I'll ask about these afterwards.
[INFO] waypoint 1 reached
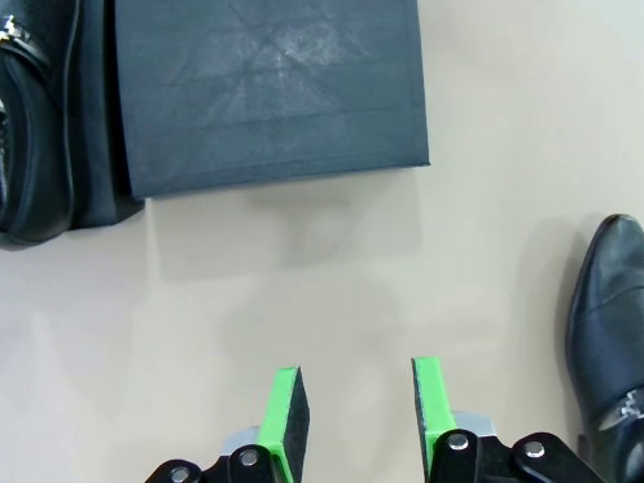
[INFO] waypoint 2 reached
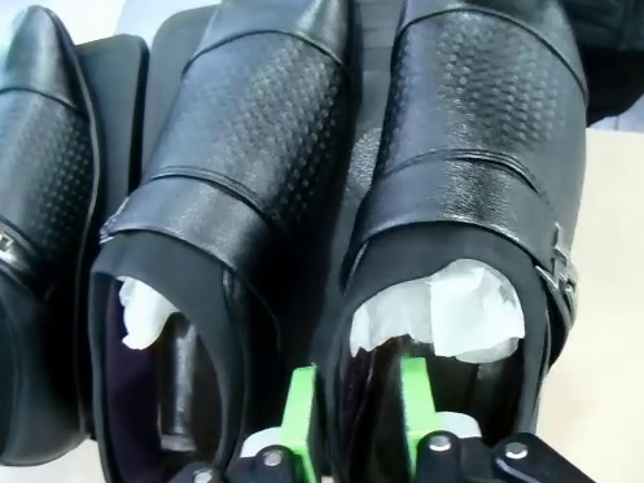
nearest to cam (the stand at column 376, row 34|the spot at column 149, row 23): the stand at column 376, row 34
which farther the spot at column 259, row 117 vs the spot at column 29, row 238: the spot at column 29, row 238
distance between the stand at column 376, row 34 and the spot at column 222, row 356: 16.6 cm
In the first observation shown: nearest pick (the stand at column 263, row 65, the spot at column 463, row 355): the stand at column 263, row 65
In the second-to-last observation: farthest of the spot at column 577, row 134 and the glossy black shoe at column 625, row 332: the spot at column 577, row 134
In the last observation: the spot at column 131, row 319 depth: 18.3 cm
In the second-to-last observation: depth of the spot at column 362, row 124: 31.8 cm
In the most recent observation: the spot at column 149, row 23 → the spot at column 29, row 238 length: 174.6 cm
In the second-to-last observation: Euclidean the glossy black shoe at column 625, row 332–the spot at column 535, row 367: 9.0 cm
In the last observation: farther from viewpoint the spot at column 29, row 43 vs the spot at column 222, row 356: the spot at column 29, row 43
